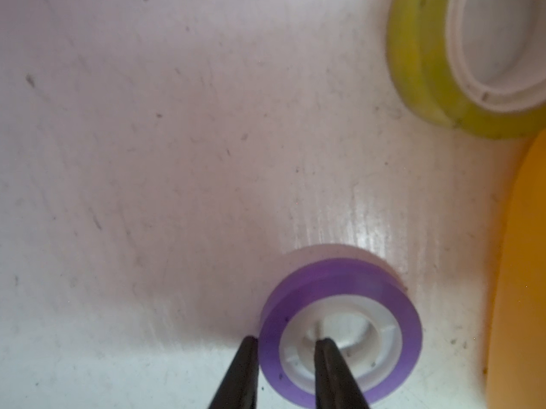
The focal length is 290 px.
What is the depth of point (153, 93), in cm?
7.4
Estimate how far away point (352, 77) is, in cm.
7.4
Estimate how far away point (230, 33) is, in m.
0.070
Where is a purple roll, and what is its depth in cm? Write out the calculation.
Position in the image: (345, 288)
Edge pixels: (259, 339), (420, 324)
Size in the image = √((420 − 259)² + (339 − 324)²) = 162 px
Actual size ≈ 5.3 cm
Depth = focal length × actual size ÷ size in the image = 290 × 5.3 ÷ 162 = 9.5 cm
